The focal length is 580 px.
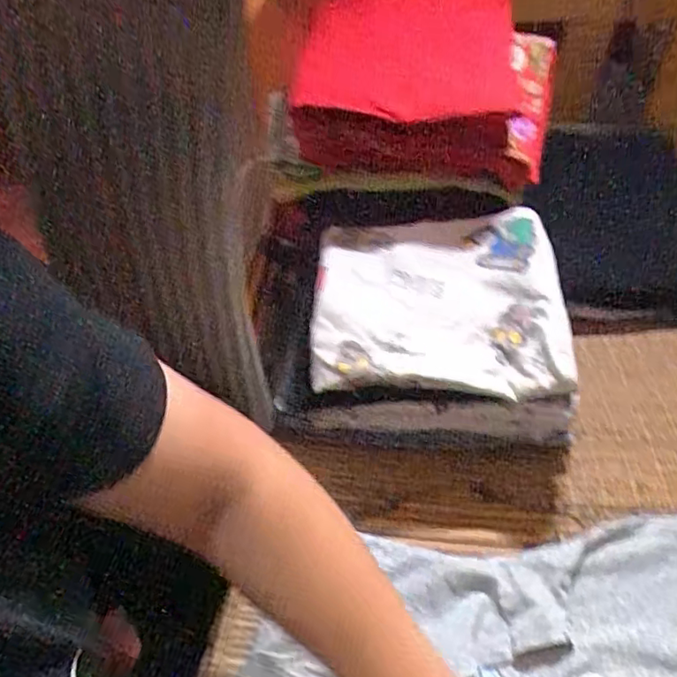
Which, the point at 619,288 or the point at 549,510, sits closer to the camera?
the point at 549,510

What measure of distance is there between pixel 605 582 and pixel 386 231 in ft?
1.20

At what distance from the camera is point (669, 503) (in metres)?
0.51

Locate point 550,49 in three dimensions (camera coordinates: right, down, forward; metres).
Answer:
(0.242, -0.329, 0.660)

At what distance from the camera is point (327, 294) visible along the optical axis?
1.756 ft

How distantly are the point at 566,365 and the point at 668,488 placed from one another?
0.17 m

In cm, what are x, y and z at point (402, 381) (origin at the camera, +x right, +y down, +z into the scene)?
(5.3, 3.6, 48.0)

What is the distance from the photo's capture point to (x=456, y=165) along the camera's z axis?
575 millimetres

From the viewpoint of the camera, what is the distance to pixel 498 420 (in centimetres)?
51.1

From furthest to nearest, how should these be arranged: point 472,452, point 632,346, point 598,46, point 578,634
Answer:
point 598,46 > point 632,346 > point 472,452 > point 578,634

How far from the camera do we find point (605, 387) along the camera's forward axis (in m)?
0.59

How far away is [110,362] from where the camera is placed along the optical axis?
11.75 inches

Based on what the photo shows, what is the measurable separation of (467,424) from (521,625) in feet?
0.54

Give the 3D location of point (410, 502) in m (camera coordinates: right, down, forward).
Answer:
(0.065, 0.147, 0.518)

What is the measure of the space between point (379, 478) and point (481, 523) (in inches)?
3.80

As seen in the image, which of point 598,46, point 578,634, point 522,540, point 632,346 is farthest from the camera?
point 598,46

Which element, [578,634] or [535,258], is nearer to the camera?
[578,634]

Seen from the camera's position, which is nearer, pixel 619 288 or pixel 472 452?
pixel 472 452

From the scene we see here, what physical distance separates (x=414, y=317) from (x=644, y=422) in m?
0.26

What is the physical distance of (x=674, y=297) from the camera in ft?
2.07

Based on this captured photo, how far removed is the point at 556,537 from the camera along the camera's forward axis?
1.619ft

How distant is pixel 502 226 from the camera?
0.54 metres

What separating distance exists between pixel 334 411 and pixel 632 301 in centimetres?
37.0
